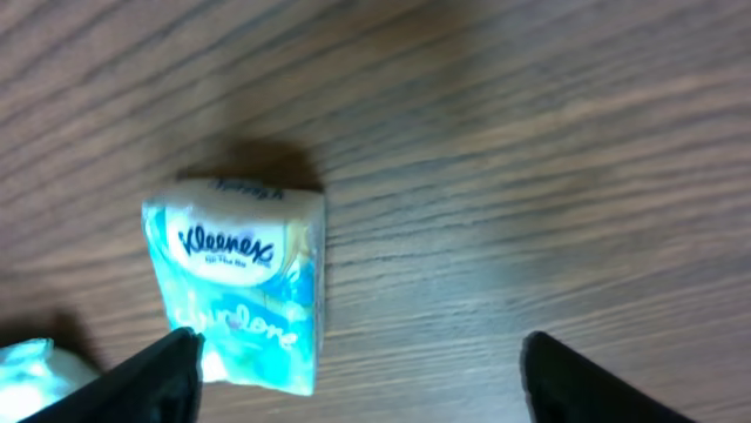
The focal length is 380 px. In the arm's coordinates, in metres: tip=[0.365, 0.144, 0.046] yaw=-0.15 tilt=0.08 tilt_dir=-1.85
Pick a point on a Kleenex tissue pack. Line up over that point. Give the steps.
Kleenex tissue pack: pixel (232, 230)
Spot straight below the gripper: (374, 235)
Gap right in the image ~ -0.040 m
Gap up in the image ~ 0.018 m
Image right, in the arm's axes = (cos(yaw), sin(yaw)) = (cos(-0.15), sin(-0.15)) = (0.989, -0.149)
Image up, in the arm's axes = (-sin(yaw), cos(yaw)) = (0.149, 0.989)
Move = gap right * image right + gap up * image up = -0.040 * (0.989, -0.149) + 0.018 * (0.149, 0.989) = (-0.037, 0.024) m
Target = tip + move = (0.365, 0.144) + (-0.037, 0.024) = (0.328, 0.168) m
Distance to move = sqrt((-0.037)**2 + 0.024**2) = 0.044 m
Lined up before moving (within 0.02 m)? 0.044 >= 0.02, so no
